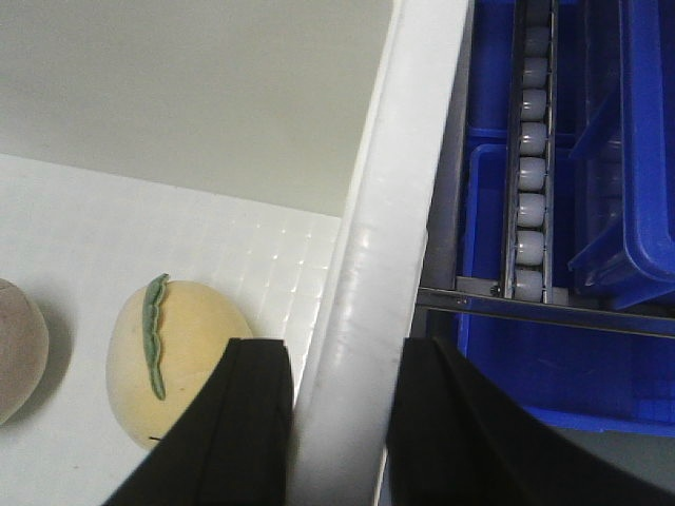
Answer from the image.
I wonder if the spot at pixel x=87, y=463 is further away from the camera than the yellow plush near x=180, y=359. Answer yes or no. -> Yes.
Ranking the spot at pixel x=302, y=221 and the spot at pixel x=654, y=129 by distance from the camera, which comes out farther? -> spot at pixel x=302, y=221
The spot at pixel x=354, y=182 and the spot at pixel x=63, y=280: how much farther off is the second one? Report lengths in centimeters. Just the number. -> 23.5
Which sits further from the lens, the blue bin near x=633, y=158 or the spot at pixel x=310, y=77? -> blue bin near x=633, y=158
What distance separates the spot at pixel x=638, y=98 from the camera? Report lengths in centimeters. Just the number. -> 28.9
